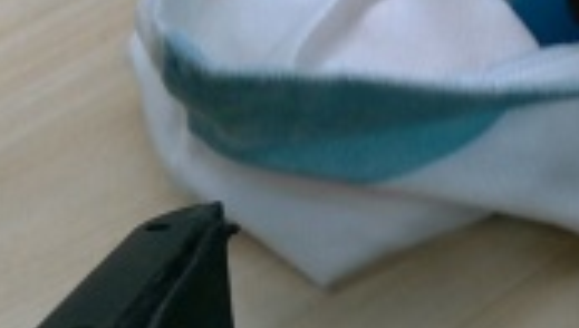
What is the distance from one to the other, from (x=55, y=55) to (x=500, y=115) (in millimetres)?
140

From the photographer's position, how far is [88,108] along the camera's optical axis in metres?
0.222

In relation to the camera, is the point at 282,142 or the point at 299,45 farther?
the point at 299,45

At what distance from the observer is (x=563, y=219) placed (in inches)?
6.37

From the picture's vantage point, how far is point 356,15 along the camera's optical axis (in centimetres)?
18.0

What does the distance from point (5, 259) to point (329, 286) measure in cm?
8.4

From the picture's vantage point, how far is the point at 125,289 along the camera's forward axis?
81 millimetres

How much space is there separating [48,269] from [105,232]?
0.017m

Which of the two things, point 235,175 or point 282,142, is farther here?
point 235,175

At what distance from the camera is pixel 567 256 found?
7.69 inches

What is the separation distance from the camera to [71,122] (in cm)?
22.0

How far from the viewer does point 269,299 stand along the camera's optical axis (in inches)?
7.62

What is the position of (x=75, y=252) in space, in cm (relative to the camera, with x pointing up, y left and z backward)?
(-2.4, 5.5, -20.2)

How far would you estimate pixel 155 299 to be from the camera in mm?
81

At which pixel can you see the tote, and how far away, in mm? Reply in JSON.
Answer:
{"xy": [376, 8], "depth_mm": 181}

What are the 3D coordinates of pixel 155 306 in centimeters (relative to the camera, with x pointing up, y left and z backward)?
(-1.5, 1.4, -8.1)

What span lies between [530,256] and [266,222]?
0.244 ft

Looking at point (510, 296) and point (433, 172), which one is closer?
point (433, 172)
